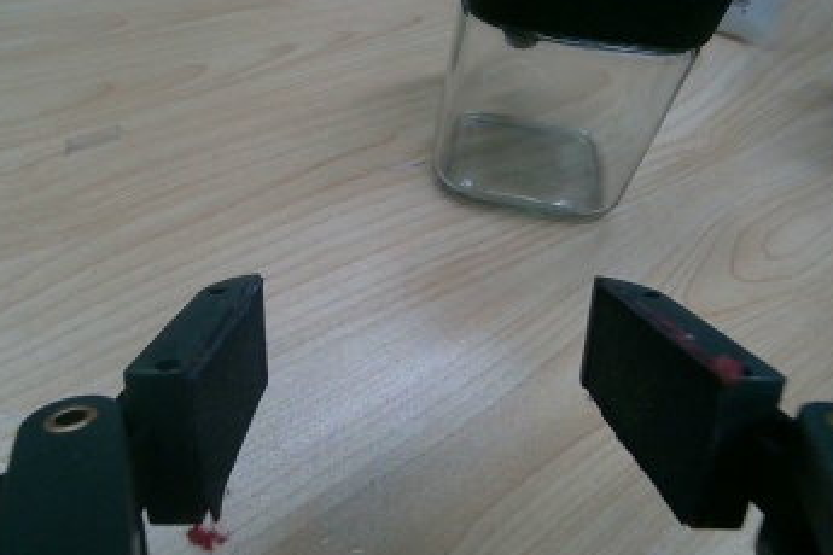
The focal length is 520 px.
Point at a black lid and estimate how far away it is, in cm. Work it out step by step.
Position in the image: (648, 20)
Edges: (488, 21), (718, 21)
Size in the image = 718 - 488 = 230 px
Physical size ≈ 6.6 cm
Distance from the camera = focal length · physical size / size in the image = 520 · 6.6 / 230 = 14.9 cm
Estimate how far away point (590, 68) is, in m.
0.158
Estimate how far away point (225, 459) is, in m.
0.078
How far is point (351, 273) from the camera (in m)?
0.172
